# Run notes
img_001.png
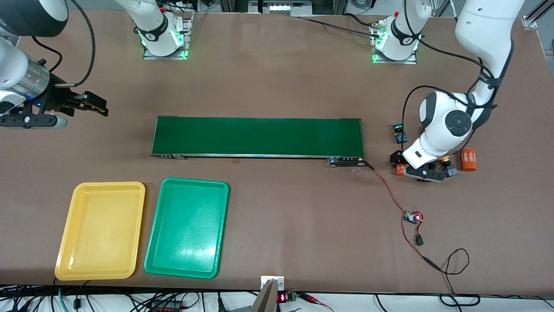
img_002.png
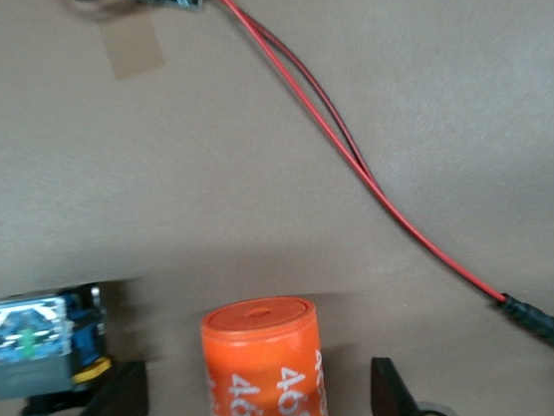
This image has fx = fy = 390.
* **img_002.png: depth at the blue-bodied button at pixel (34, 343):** 0.153 m
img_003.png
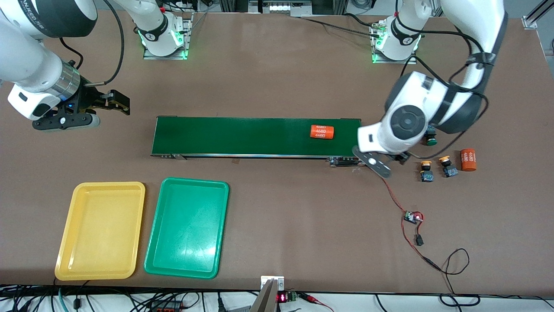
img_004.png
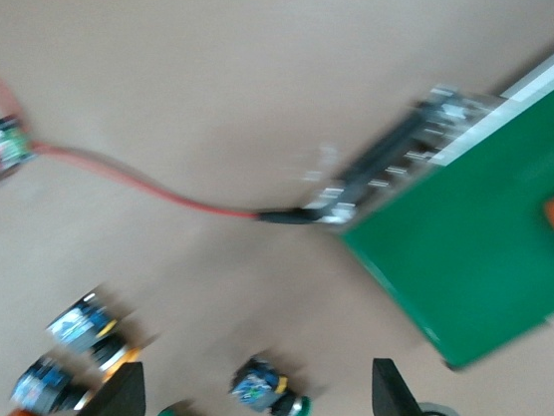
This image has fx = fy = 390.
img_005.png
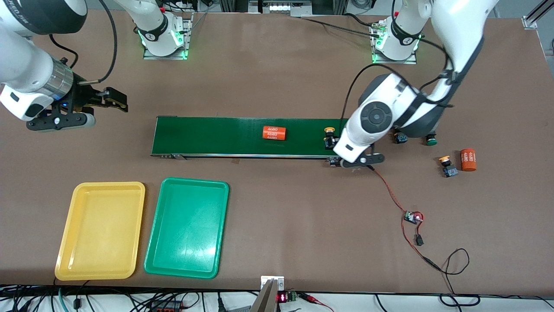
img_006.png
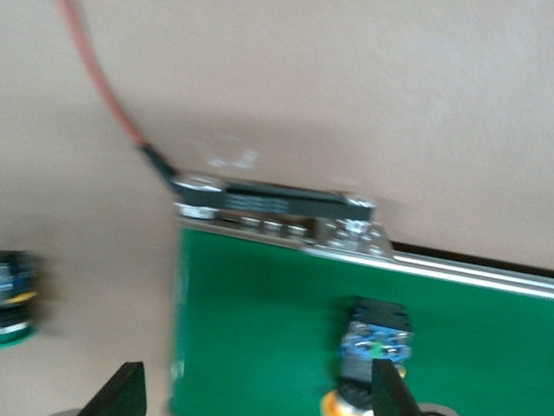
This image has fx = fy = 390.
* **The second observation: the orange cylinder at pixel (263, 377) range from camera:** 0.126 m
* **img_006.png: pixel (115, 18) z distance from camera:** 0.271 m
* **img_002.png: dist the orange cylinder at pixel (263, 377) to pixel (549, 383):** 0.140 m
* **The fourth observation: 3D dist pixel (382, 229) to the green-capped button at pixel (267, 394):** 0.209 m
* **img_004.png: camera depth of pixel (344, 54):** 0.284 m
